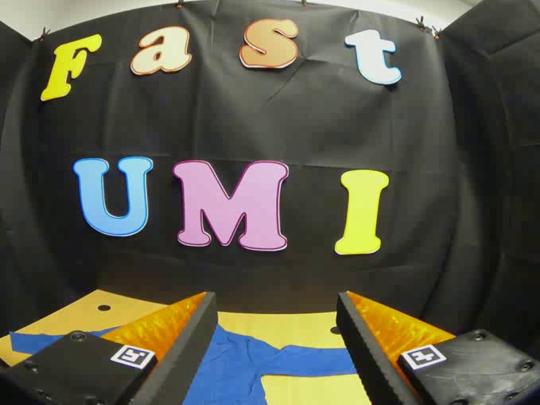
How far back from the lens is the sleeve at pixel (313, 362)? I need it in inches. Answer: 22 inches.
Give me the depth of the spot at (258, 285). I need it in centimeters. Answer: 83 centimeters.
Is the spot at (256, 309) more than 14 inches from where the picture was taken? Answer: Yes.
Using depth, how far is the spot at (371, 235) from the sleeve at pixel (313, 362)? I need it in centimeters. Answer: 49 centimeters.
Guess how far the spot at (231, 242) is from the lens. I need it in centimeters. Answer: 80 centimeters.
